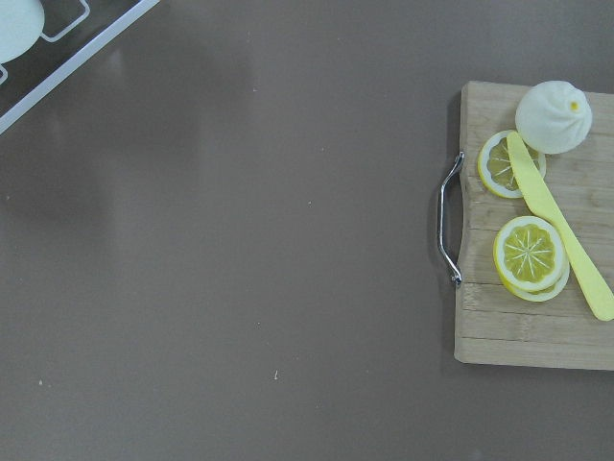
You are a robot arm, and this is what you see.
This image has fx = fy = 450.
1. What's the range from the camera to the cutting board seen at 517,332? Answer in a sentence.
The camera is separated from the cutting board seen at 517,332 by 365 mm.
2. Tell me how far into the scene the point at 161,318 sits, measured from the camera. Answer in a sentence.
The point at 161,318 has a depth from the camera of 363 mm.
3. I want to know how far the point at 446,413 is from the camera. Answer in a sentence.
Looking through the camera, the point at 446,413 is about 369 mm away.
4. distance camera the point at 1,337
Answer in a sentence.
The distance between the lens and the point at 1,337 is 354 mm.
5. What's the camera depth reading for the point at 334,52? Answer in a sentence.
Relative to the camera, the point at 334,52 sits at a depth of 397 mm.
